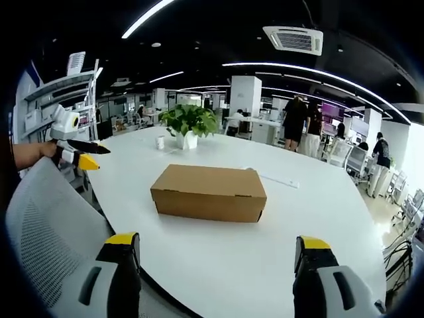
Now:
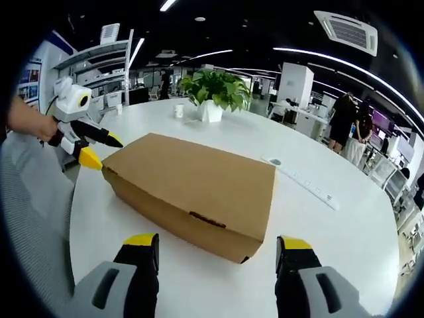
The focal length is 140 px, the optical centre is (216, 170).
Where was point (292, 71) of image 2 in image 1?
[241, 83]
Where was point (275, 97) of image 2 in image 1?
[227, 110]
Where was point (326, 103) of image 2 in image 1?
[276, 105]
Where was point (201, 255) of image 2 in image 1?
[237, 224]
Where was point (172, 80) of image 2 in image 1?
[126, 108]
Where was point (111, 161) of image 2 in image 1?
[160, 184]
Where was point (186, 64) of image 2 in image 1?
[138, 91]
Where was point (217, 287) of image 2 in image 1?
[254, 235]
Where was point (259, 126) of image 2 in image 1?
[227, 145]
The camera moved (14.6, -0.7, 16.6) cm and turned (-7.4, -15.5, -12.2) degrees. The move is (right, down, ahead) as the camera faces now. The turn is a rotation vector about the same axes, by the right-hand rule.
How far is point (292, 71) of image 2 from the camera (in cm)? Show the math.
Same point in image 1: (241, 83)
Lens distortion: too large to triangulate
Estimated depth ≈ 376.6 cm
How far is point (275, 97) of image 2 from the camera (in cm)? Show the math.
Same point in image 1: (227, 110)
Lens distortion: too large to triangulate
Estimated depth ≈ 473.8 cm
